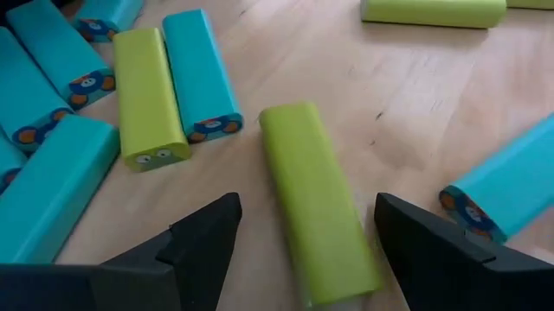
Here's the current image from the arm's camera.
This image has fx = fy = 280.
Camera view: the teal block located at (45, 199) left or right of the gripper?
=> Left.
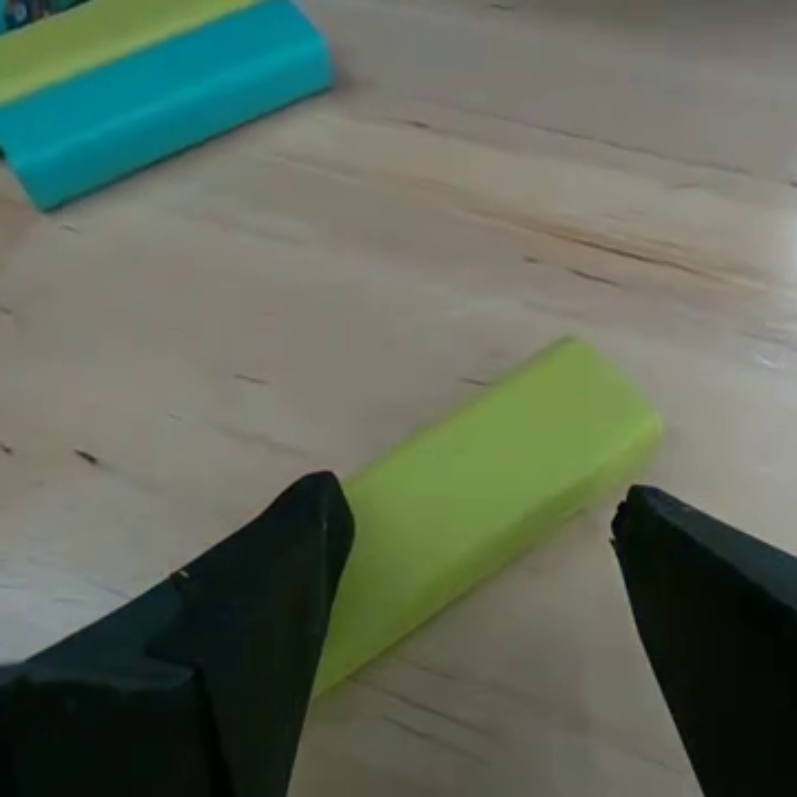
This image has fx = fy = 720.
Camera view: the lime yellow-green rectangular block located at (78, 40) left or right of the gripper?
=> Left.
